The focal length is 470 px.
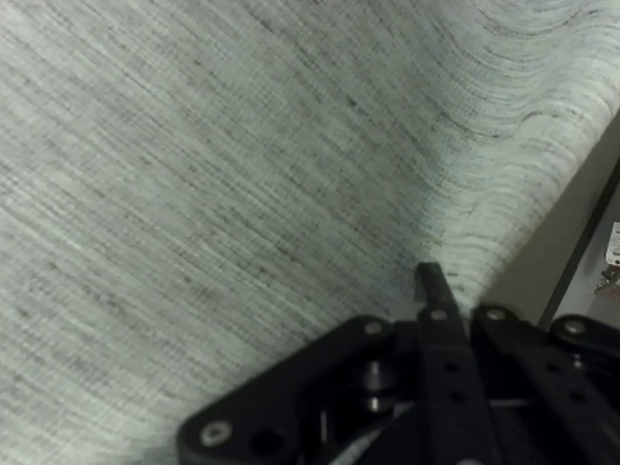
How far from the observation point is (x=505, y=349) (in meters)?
0.105

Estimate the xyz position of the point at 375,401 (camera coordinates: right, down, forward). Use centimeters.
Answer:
(1.7, 4.4, 12.2)

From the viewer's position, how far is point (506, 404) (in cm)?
9.4

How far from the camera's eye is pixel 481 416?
0.263 ft

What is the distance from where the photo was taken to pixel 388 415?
0.396ft

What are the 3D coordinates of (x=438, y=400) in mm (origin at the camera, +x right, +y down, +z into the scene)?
(24, 31, 86)

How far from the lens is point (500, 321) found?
120 mm

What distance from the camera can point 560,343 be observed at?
11.1 cm

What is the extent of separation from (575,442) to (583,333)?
46 millimetres

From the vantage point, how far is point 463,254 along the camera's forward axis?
15.9 cm

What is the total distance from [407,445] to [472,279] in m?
0.079

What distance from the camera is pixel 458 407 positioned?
0.083 m

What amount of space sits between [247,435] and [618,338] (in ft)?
0.293

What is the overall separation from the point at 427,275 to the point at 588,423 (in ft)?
0.252

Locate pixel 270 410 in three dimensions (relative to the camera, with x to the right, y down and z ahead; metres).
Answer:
(-0.007, 0.035, 0.093)

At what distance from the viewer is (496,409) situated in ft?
0.300
